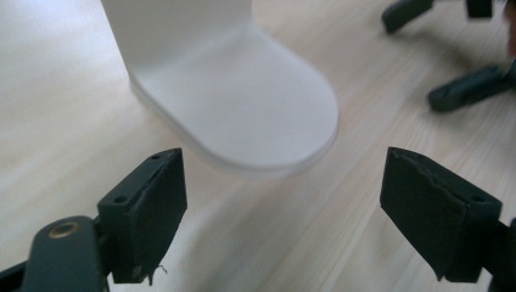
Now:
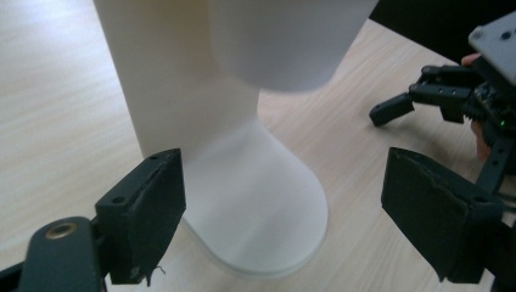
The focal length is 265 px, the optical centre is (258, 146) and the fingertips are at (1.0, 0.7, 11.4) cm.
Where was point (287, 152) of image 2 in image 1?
[291, 53]
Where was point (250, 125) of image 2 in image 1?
[245, 28]
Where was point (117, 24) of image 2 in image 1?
out of view
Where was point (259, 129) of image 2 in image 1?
[258, 33]
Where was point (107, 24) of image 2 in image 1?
out of view
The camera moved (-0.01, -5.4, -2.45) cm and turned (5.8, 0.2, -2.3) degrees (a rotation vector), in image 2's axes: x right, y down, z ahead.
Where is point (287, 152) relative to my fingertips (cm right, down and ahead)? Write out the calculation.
Same point in image 1: (291, 53)
Lens distortion: small
With the camera's turn undone = (291, 53) rotated by (-5.8, -0.2, 2.3) degrees = (292, 84)
Shift in y = 84 - 152 = -68 px
Pixels from centre = 84 - 146 = -62 px
Depth = (focal length · move down - pixels from centre · move ahead) / shift = (265 · (-5.4) - (-62) · (-2.45)) / (-68) = (-1431 - 151.9) / (-68) = -1582.9 / (-68) = 23.3 cm
Right of the camera = (x - centre x) · depth / focal length = (287 - 258) · 23.3 / 265 = 2.5 cm
Down from the camera = (y - centre y) · depth / focal length = (152 - 146) · 23.3 / 265 = 0.5 cm
From the fingertips = (right, down, depth) - fingertips = (2.5, 0.5, 23.3) - (1.0, 0.7, 11.4) = (1.5, -0.2, 11.9) cm
Between the fingers? no
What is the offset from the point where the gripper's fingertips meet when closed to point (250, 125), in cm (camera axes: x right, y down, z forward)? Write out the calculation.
Same point in image 1: (245, 28)
Lens distortion: small
With the camera's turn undone = (245, 28) rotated by (-5.8, -0.2, 2.3) degrees = (249, 58)
Shift in y = 58 - 125 = -67 px
Pixels from centre = 58 - 146 = -88 px
Depth = (focal length · move down - pixels from centre · move ahead) / shift = (265 · (-5.4) - (-88) · (-2.45)) / (-67) = (-1431 - 215.6) / (-67) = -1646.6 / (-67) = 24.6 cm
Right of the camera = (x - centre x) · depth / focal length = (250 - 258) · 24.6 / 265 = -0.7 cm
Down from the camera = (y - centre y) · depth / focal length = (125 - 146) · 24.6 / 265 = -1.9 cm
From the fingertips = (right, down, depth) - fingertips = (-0.7, -1.9, 24.6) - (1.0, 0.7, 11.4) = (-1.7, -2.6, 13.2) cm
Between the fingers? no
